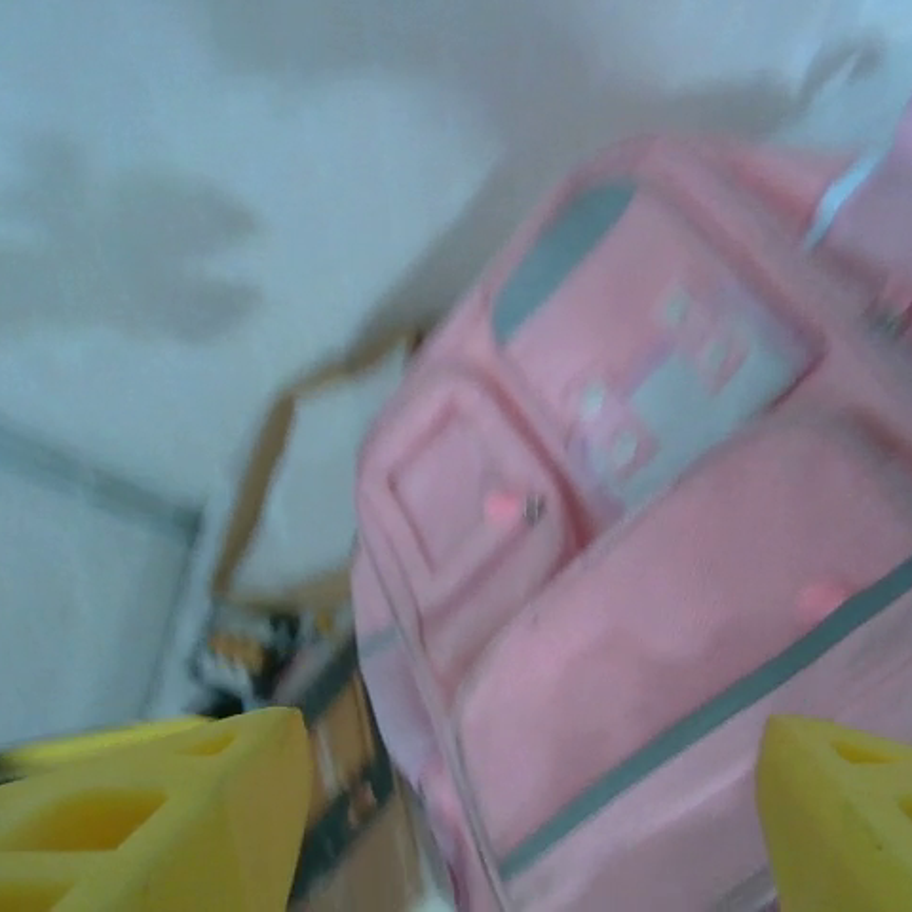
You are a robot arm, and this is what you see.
(1) Along the line the hand is pointing, how far ahead of the fingertips does the backpack @ x=683, y=570 lie? No need to be exact. Tell me briefly.
Solution: Around 0.18 m forward.
(2) How far must I translate sideways so my jaws align with the backpack @ x=683, y=570? No need to be exact. Answer in a sentence.
Solution: My estimate is 0.06 m to the right.
